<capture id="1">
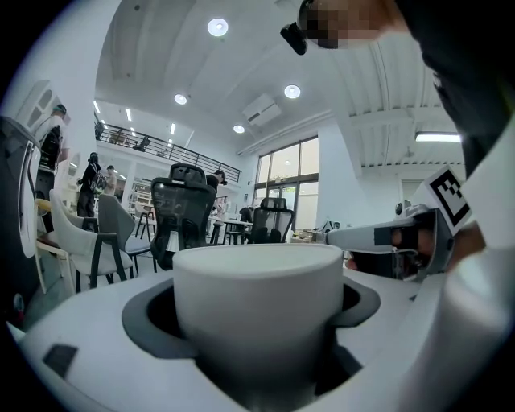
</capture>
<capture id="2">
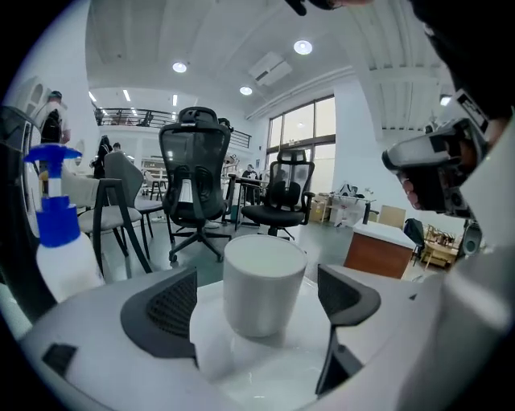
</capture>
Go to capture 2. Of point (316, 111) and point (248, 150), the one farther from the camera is point (248, 150).
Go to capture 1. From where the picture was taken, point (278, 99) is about 3.63m away.
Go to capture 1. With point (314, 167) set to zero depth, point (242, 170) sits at 2.60m.
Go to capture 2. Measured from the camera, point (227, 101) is 4.72m away.
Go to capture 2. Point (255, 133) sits 5.65m from the camera.
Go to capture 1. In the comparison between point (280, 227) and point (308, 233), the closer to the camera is point (280, 227).
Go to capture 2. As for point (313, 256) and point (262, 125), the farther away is point (262, 125).
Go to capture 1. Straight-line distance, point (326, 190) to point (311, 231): 1.30m.
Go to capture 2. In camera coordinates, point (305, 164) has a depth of 1.26m.
